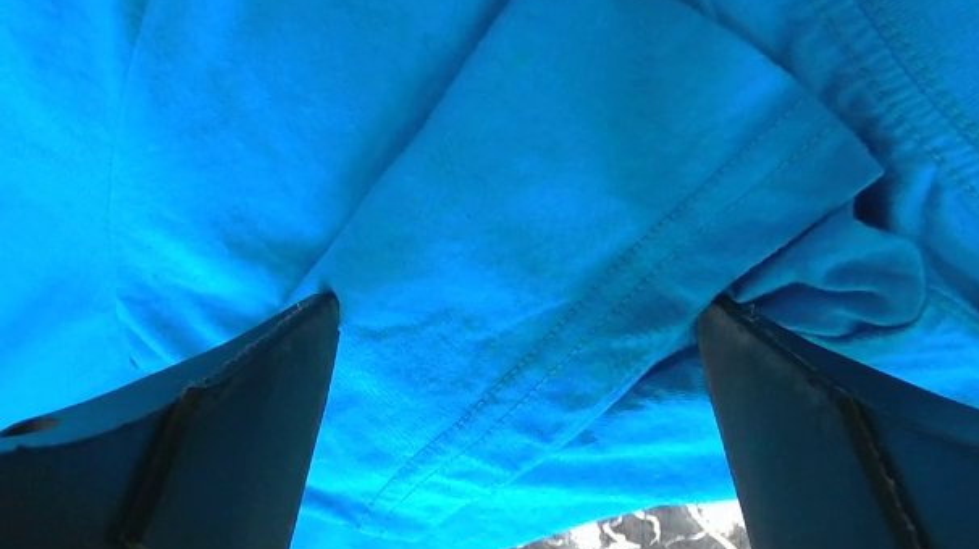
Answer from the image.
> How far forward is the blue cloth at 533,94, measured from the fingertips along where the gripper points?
18 millimeters
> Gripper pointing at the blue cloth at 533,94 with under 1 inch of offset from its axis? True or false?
false
